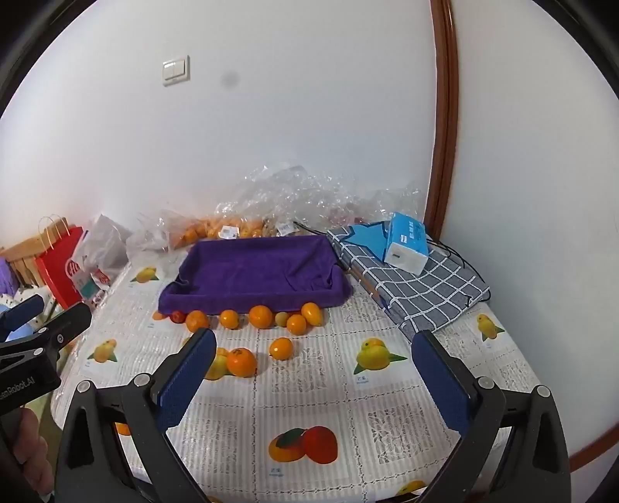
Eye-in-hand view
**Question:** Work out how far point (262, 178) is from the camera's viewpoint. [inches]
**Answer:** Maybe 25.3 in.

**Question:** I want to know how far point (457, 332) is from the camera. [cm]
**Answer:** About 36.0 cm from the camera.

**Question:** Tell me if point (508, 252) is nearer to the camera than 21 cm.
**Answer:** no

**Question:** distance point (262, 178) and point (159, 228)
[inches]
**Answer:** Roughly 12.6 in.

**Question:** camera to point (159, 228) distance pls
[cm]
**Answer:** Roughly 47.9 cm from the viewpoint.

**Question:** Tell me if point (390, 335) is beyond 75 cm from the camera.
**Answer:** no

